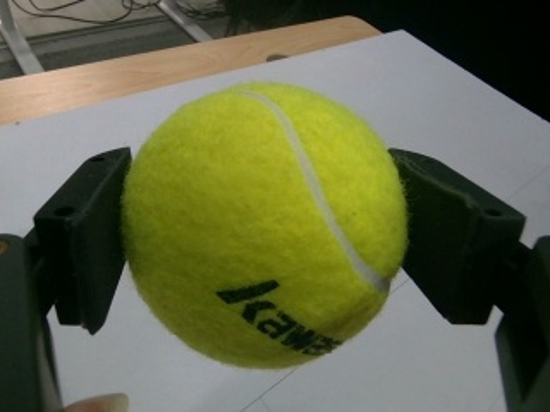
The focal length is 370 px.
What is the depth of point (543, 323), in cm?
6.2
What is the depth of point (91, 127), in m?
0.349
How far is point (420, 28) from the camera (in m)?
1.302
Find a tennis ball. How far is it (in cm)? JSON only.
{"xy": [265, 201], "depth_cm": 7.2}
